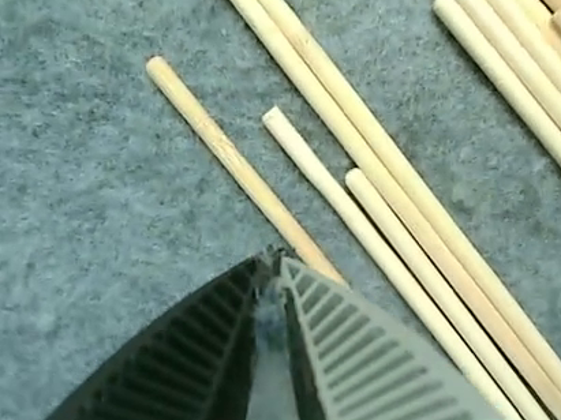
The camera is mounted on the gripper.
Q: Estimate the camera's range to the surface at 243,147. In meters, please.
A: 0.166 meters
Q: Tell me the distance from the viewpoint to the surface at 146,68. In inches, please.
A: 6.3 inches
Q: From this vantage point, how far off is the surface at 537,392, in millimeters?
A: 179 millimeters
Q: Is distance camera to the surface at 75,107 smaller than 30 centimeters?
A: yes
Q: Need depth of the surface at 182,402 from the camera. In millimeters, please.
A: 94 millimeters
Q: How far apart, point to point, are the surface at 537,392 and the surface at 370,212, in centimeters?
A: 7.3 centimeters
